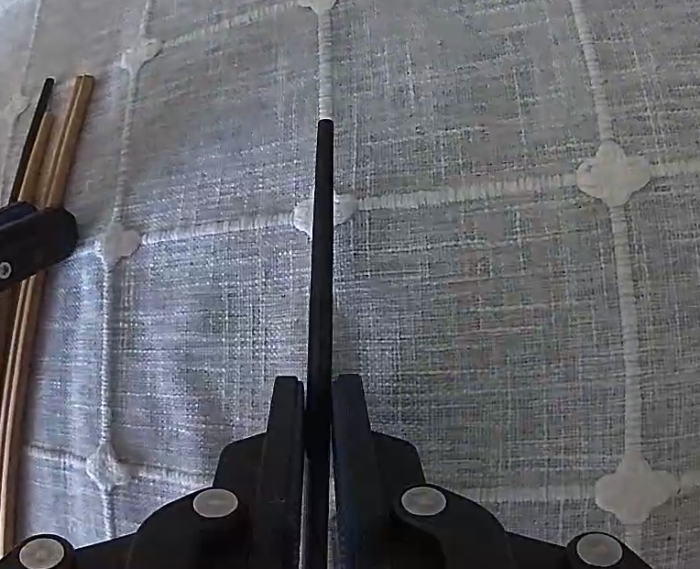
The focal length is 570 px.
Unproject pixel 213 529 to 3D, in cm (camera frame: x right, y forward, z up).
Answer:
(-1.9, 7.5, -3.6)

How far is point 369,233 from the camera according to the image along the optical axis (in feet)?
0.45

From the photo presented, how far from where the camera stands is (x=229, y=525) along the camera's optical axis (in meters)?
0.08

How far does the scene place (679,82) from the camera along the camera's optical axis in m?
0.11

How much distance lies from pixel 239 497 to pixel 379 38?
0.395ft

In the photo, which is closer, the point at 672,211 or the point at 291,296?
the point at 672,211

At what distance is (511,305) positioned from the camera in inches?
4.80

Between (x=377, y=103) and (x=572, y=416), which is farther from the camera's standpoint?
(x=377, y=103)

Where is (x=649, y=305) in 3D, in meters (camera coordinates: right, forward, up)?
(0.065, 0.110, -0.005)

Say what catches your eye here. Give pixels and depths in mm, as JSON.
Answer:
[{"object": "tablecloth", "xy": [592, 16], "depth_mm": 123}]

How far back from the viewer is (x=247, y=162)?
0.504 feet

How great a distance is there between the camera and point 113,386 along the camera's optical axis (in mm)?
158

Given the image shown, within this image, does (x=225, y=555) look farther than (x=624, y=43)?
No

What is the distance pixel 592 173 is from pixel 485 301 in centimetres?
3.9

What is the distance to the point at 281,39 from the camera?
156 millimetres

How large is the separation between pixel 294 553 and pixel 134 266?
0.373ft

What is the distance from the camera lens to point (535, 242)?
0.400 feet

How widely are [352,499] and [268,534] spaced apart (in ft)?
0.05
